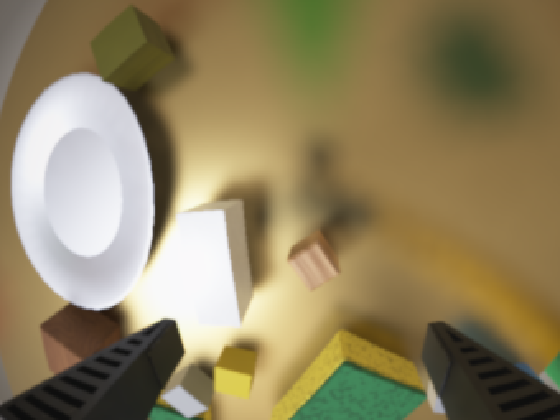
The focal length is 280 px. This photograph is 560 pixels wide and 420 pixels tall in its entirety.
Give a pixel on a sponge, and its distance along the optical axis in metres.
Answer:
(345,402), 0.150 metres

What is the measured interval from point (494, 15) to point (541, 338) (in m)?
0.285

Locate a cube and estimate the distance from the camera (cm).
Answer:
(234,371), 17.2 cm

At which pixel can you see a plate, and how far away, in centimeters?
(83,191), 18.7 centimeters

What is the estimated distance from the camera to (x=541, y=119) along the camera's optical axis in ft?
0.441

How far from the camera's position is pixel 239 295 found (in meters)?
0.155

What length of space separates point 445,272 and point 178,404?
231 mm

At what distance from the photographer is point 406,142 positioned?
155 millimetres

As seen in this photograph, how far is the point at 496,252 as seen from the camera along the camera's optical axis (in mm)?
157

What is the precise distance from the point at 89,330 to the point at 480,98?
339 mm

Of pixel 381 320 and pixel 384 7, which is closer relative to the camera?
pixel 384 7

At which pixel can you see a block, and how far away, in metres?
(313,261), 0.148 metres

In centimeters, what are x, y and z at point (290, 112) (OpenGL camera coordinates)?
(0.5, 5.8, -16.2)

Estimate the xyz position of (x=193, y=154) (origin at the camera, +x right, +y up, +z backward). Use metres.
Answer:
(-0.056, 0.036, -0.174)

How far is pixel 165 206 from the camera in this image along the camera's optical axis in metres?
0.183

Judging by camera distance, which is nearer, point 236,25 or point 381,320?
point 236,25

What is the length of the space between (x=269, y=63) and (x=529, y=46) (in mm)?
190

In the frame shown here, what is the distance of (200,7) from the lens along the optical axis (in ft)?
0.512

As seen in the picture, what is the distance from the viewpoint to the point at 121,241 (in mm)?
184

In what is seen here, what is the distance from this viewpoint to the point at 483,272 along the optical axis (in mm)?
161
